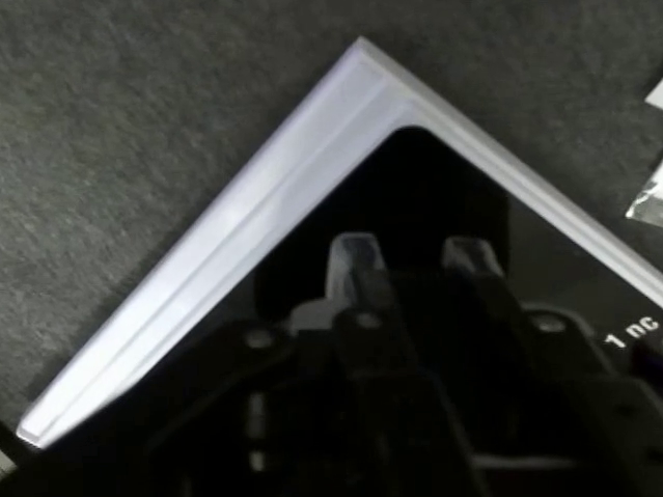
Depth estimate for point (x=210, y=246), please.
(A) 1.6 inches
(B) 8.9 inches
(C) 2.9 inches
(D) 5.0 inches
B
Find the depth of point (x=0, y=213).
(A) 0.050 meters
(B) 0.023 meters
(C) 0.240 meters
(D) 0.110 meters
C
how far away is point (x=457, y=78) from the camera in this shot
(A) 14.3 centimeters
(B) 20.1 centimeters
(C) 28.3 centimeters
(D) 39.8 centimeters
B
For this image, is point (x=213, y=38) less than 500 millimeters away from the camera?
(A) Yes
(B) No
A
